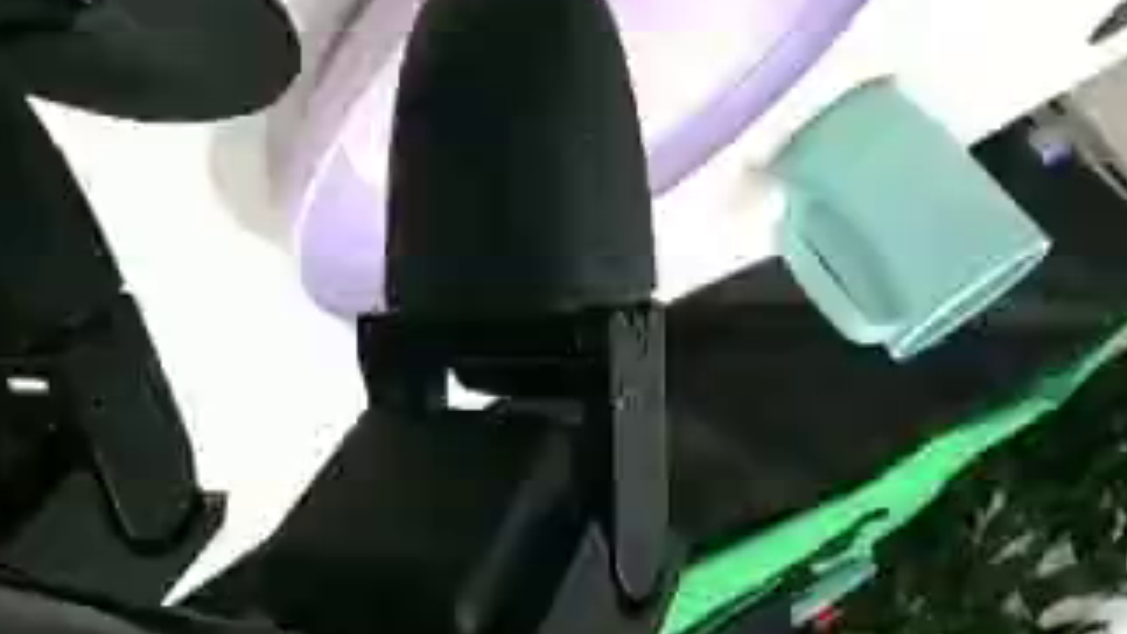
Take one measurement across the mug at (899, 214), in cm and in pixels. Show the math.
Physical size ≈ 8.7 cm
Endpoints: (808, 300), (967, 152)
Apparent size = √((967 - 808)² + (300 - 152)²) = 217 px
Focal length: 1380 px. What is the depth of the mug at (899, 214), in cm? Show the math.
Distance from the camera = focal length · physical size / apparent size = 1380 · 8.7 / 217 = 55.3 cm
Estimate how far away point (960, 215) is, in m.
0.539
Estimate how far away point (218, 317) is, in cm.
38.9
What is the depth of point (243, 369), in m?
0.437
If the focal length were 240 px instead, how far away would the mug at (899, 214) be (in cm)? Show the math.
Distance from the camera = focal length · physical size / apparent size = 240 · 8.7 / 217 = 9.6 cm
